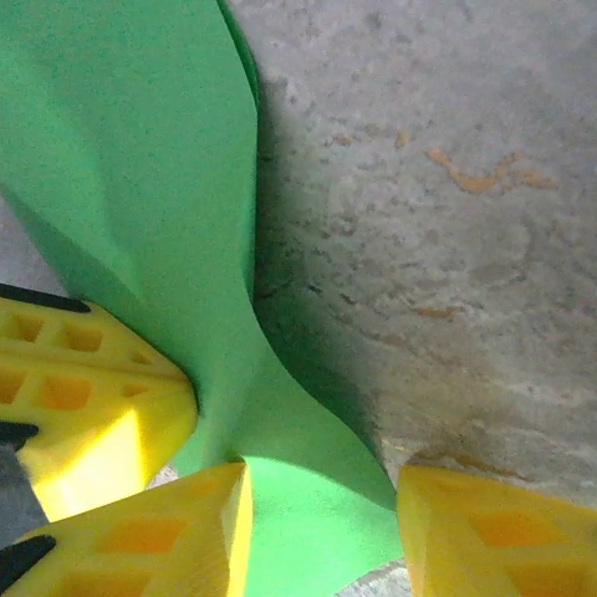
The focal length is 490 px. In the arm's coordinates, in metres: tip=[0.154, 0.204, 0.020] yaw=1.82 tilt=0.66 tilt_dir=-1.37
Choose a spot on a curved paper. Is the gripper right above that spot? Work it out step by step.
Curved paper: at (133, 163)
Going straight down, the gripper lands at: (338, 470)
Error right in the image ≈ -0.053 m
Error up in the image ≈ 0.057 m
Image right, in the arm's axes = (cos(yaw), sin(yaw)) = (cos(1.82), sin(1.82)) = (-0.247, 0.969)
Image up, in the arm's axes = (-sin(yaw), cos(yaw)) = (-0.969, -0.247)
Move = error right · image right + error up · image up = -0.053 · (-0.247, 0.969) + 0.057 · (-0.969, -0.247) = (-0.042, -0.065) m
New position = tip + move = (0.154, 0.204) + (-0.042, -0.065) = (0.112, 0.139) m
Length of the move = √((-0.042)² + (-0.065)²) = 0.077 m
Lined up (within 0.02 m)? 0.077 ≥ 0.02, so no
